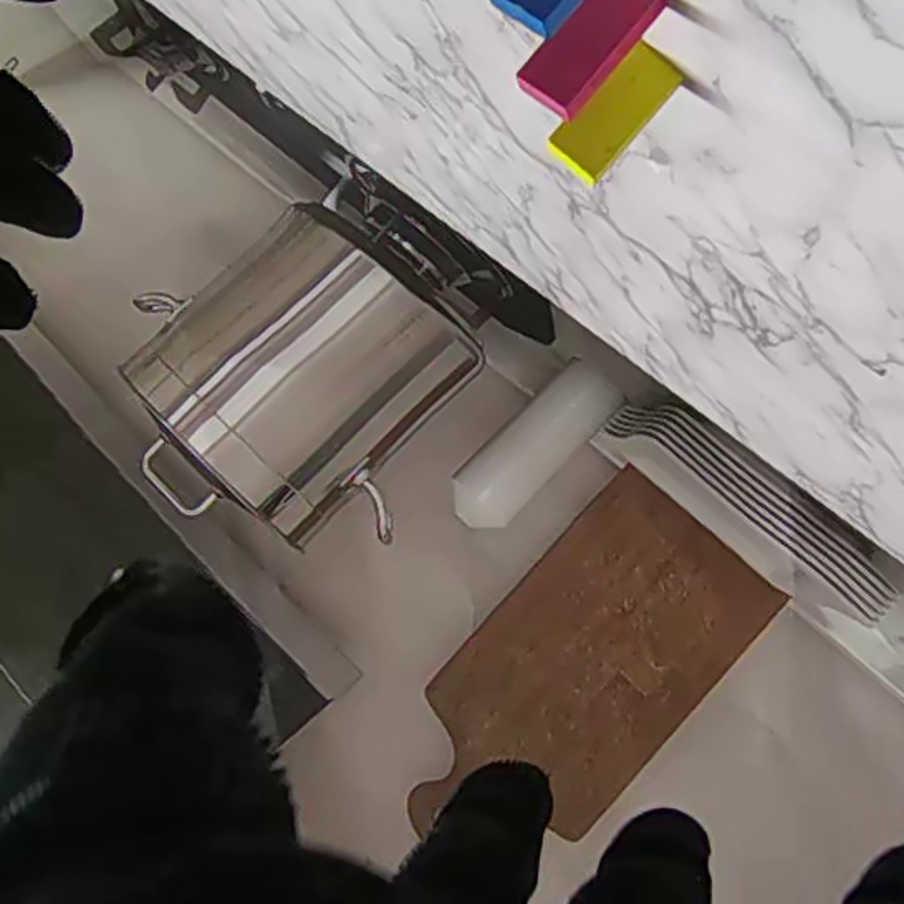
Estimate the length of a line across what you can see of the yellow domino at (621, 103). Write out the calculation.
True span: about 4.5 cm
Opposite edges: (568, 166), (661, 57)
Apparent span = sqrt((661 - 568)^2 + (166 - 57)^2) = 143 px
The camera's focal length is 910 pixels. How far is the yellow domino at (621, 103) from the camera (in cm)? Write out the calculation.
Depth = focal length * true span / apparent span = 910 * 4.5 / 143 = 28.6 cm
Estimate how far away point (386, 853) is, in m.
0.668
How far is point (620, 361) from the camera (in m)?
0.741
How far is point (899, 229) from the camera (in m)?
0.267
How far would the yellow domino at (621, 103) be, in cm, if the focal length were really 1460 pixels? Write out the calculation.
Depth = focal length * true span / apparent span = 1460 * 4.5 / 143 = 45.9 cm
